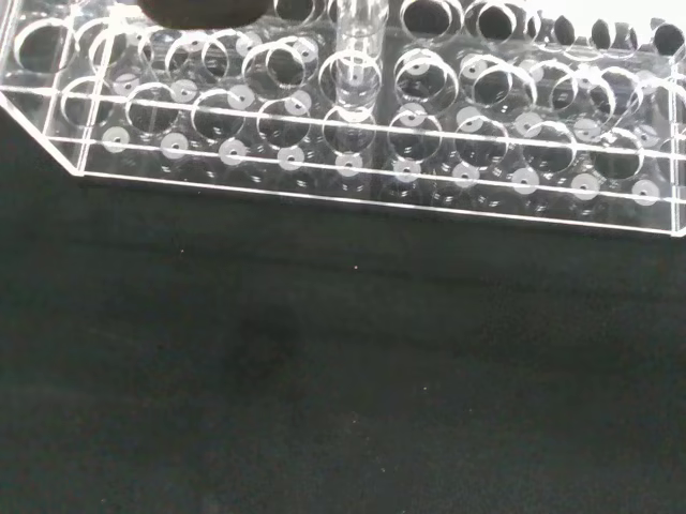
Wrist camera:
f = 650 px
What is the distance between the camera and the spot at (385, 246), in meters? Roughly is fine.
0.26

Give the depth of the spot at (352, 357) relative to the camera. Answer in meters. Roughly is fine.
0.25

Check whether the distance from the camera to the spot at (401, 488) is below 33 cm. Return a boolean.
True

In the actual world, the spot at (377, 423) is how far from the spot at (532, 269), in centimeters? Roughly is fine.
9

